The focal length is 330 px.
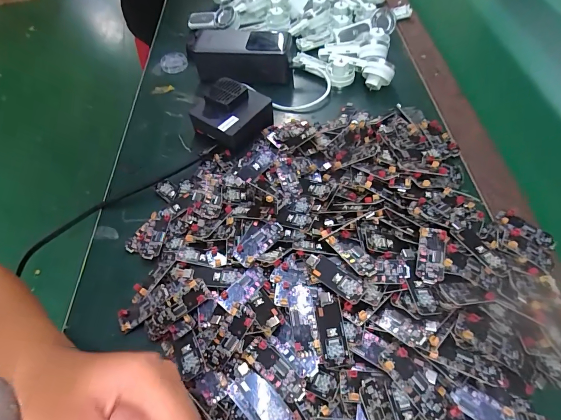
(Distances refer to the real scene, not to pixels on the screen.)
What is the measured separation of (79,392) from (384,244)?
22.6cm

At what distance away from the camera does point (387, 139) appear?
35.6 centimetres

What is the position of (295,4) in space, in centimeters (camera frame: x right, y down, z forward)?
(2.5, -33.8, 54.6)

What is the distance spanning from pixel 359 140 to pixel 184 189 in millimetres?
203

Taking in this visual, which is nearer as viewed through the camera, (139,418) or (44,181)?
(139,418)

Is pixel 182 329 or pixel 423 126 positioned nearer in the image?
pixel 182 329

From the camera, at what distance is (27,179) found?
5.376 feet

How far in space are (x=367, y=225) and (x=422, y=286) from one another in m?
0.064

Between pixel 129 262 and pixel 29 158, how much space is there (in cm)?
181.9

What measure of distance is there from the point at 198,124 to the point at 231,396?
0.949ft

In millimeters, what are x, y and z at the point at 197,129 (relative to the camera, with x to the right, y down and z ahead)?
(-101, -97, 404)

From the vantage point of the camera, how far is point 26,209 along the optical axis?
1576 millimetres

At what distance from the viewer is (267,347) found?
9.76 inches

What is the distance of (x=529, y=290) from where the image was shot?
265 mm

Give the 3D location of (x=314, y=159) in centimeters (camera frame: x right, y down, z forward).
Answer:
(3.8, -5.6, 36.9)

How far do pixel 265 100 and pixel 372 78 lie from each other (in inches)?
5.84

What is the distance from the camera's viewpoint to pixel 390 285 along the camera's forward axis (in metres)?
0.252

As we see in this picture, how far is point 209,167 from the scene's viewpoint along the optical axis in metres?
0.378

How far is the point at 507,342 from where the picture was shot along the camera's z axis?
23.8 cm

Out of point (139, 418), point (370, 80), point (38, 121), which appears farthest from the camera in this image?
point (38, 121)

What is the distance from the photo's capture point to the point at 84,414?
17.4 centimetres

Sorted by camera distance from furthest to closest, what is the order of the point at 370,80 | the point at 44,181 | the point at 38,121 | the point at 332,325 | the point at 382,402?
the point at 38,121 > the point at 44,181 > the point at 370,80 > the point at 332,325 > the point at 382,402

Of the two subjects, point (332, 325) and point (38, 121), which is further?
point (38, 121)
